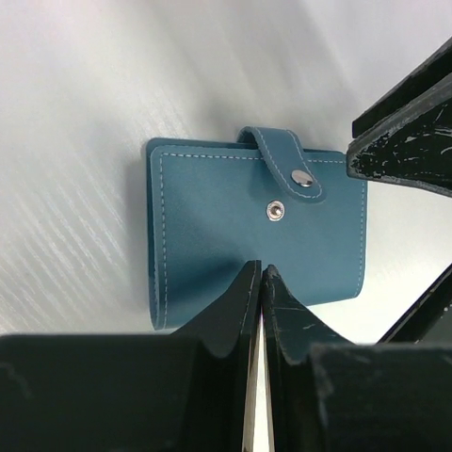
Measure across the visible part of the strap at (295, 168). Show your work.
Physical size: about 4.2 cm
Opposite edges: (255, 127), (324, 198)
Size in pixels = sqrt((324 - 255)^2 + (198 - 127)^2) = 99 px
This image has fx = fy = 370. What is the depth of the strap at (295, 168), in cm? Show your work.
Distance from the camera = focal length * physical size / size in pixels = 370 * 4.2 / 99 = 15.7 cm
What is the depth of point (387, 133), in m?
0.130
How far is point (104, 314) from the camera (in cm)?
14.9
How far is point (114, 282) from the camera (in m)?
0.150
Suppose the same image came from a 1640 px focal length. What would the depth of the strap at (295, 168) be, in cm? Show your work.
Distance from the camera = focal length * physical size / size in pixels = 1640 * 4.2 / 99 = 69.6 cm
